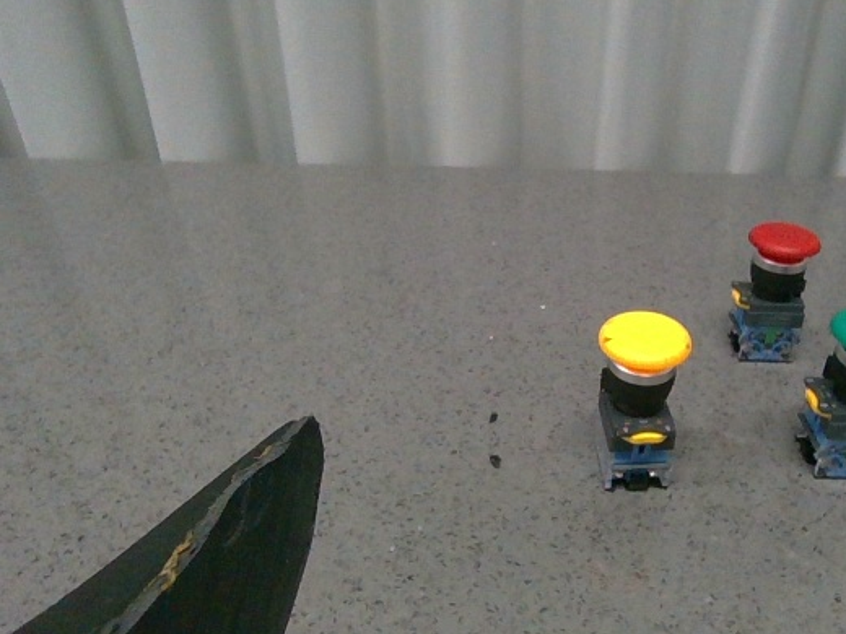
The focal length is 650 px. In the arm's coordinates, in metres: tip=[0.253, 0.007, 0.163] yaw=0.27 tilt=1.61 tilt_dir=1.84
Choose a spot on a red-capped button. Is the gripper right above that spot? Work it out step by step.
Red-capped button: at (786, 244)
Going straight down, the gripper lands: below the picture
Gap right in the picture ≈ 0.139 m
Gap up in the picture ≈ 0.243 m
Picture right, in the arm's axes = (cos(yaw), sin(yaw)) = (cos(0.27), sin(0.27)) = (0.964, 0.267)
Picture up, in the arm's axes = (-sin(yaw), cos(yaw)) = (-0.267, 0.964)
Move = gap right · picture right + gap up · picture up = 0.139 · (0.964, 0.267) + 0.243 · (-0.267, 0.964) = (0.069, 0.271) m
Target = tip + move = (0.253, 0.007) + (0.069, 0.271) = (0.322, 0.278) m
Length of the move = √(0.069² + 0.271²) = 0.280 m
Lined up (within 0.02 m)? 0.280 ≥ 0.02, so no
